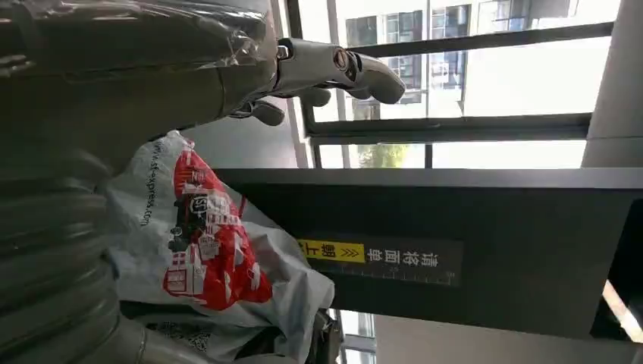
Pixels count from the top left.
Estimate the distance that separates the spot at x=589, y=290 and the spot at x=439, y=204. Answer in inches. Approx. 5.2 inches
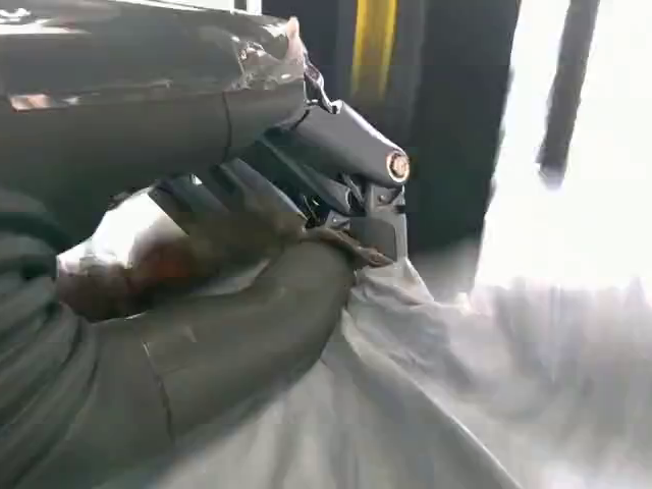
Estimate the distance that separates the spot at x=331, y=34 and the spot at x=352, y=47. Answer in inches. Approx. 0.6 inches
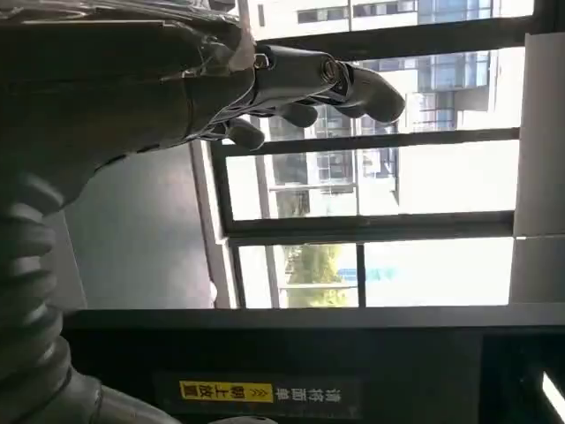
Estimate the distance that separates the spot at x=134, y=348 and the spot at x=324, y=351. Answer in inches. Approx. 7.4 inches
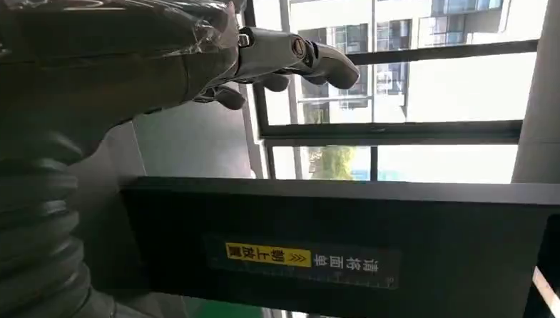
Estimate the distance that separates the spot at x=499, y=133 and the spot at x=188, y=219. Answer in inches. Approx. 93.2 inches
